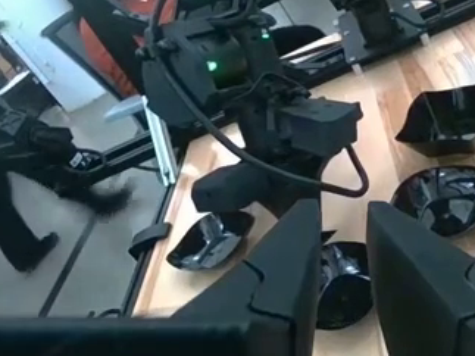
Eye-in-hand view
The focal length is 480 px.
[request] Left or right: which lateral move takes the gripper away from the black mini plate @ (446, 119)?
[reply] left
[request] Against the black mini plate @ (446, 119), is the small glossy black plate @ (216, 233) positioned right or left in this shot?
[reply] left
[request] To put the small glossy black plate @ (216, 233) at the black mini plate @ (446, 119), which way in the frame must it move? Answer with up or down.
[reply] up
